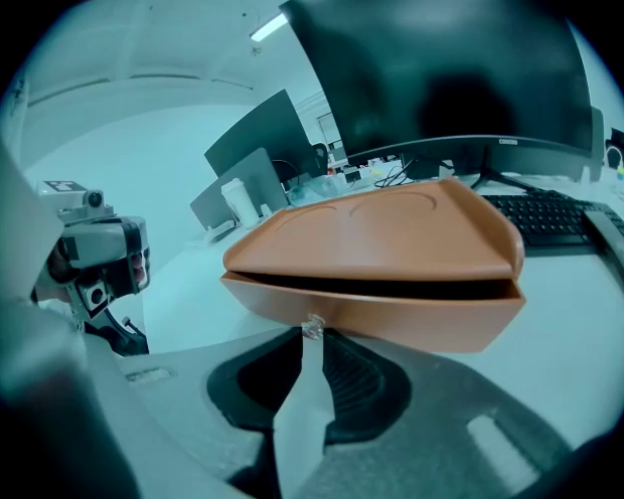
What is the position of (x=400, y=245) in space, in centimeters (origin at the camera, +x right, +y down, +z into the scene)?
(5.6, -0.2, 8.9)

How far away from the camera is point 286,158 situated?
0.64 metres

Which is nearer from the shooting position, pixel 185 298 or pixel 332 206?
pixel 332 206

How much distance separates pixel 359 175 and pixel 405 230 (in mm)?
430

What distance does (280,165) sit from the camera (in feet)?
2.16

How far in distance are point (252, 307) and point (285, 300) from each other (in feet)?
0.21

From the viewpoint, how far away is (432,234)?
0.274ft

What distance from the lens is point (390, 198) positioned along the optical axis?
0.15m

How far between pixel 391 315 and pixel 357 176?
0.47m

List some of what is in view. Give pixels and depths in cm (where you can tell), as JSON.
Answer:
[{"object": "drawer", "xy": [415, 319]}, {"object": "orange box", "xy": [394, 230], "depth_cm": 10.3}]

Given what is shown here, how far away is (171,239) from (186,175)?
0.75m

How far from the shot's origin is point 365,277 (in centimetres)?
9.1

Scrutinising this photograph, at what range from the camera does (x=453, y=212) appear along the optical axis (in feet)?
0.30

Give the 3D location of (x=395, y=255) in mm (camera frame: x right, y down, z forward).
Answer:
(50, 3, 84)

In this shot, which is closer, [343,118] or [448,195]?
[448,195]

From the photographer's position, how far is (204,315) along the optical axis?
217mm

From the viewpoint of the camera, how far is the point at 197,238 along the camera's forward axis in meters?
0.76

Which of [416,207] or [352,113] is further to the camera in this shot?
[352,113]
